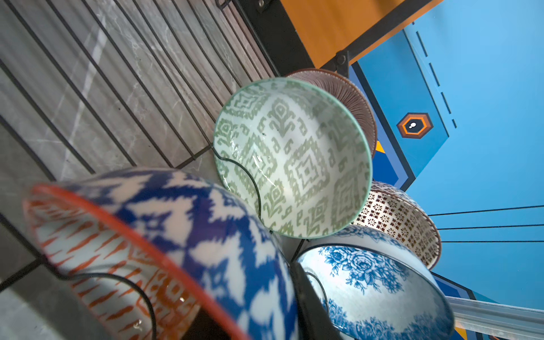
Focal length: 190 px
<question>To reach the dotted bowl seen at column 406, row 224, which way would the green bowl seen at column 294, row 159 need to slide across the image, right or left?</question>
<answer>right</answer>
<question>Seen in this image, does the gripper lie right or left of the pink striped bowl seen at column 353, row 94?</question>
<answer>left</answer>
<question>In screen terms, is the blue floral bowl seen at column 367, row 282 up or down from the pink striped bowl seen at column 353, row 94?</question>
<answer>down</answer>
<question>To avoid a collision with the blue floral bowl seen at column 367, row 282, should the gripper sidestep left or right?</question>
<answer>left</answer>
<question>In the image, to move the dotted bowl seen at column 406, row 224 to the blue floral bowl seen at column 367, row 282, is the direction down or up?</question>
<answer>down</answer>
